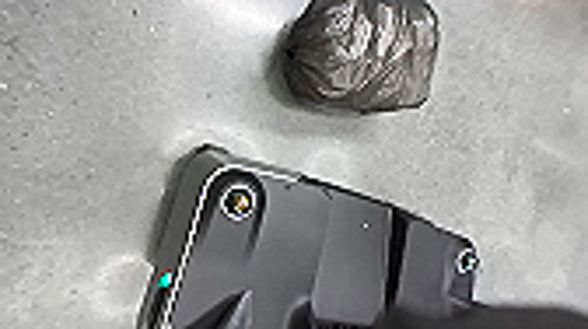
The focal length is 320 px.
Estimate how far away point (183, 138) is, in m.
0.741
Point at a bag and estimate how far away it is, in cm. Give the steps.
Location: (358, 57)
Edge pixels: (288, 56), (435, 56)
Span in pixels = 435 − 288 = 147 px
Real span ≈ 32.3 cm
Distance = focal length × real span ÷ span in pixels = 320 × 32.3 ÷ 147 = 70.3 cm
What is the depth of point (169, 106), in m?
0.728
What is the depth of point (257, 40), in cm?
79.5
